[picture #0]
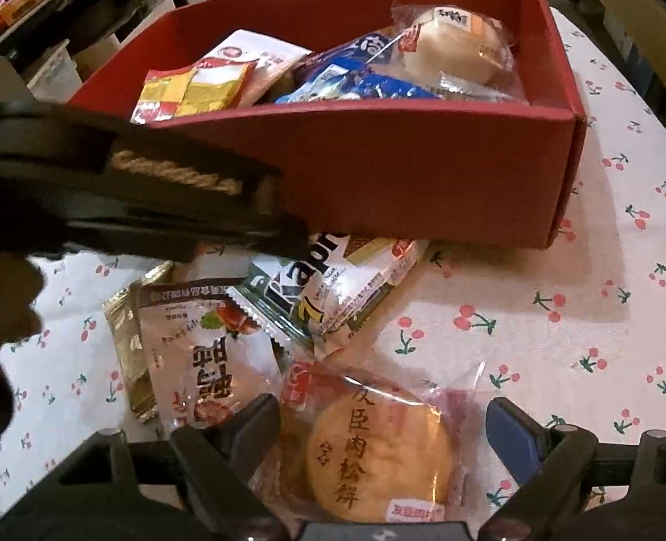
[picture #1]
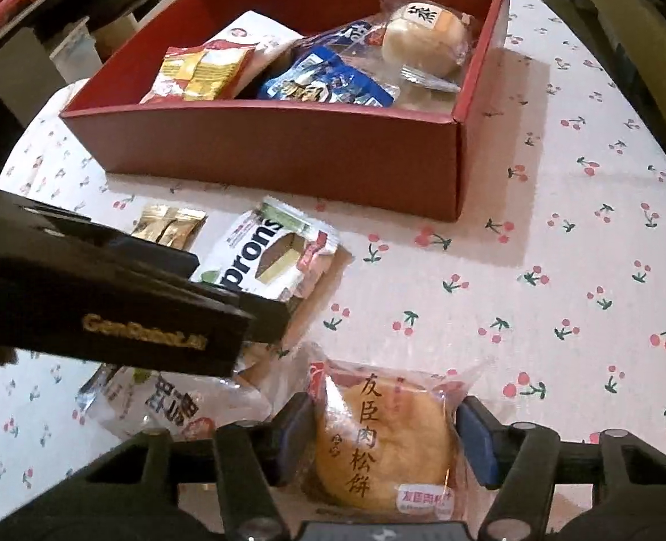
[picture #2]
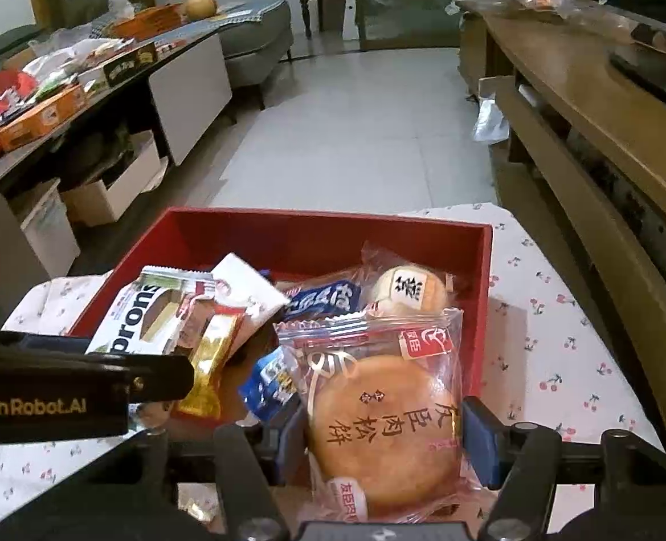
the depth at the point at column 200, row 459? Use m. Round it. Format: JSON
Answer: {"value_m": 0.08}
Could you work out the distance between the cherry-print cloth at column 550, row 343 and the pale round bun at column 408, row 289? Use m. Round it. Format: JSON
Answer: {"value_m": 0.12}
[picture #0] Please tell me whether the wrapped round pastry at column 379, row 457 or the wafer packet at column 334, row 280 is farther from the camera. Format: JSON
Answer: {"value": "wafer packet"}
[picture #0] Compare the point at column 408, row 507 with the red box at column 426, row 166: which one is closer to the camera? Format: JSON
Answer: {"value": "point at column 408, row 507"}
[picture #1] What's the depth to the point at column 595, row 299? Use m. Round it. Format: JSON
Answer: {"value_m": 0.17}
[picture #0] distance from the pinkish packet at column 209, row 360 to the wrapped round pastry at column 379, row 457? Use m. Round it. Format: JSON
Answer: {"value_m": 0.09}
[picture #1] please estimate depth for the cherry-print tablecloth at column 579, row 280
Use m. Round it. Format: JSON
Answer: {"value_m": 0.18}
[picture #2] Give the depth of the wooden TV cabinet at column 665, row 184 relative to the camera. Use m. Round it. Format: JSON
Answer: {"value_m": 0.22}
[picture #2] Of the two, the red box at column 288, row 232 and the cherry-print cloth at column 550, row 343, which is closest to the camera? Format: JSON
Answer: {"value": "cherry-print cloth"}
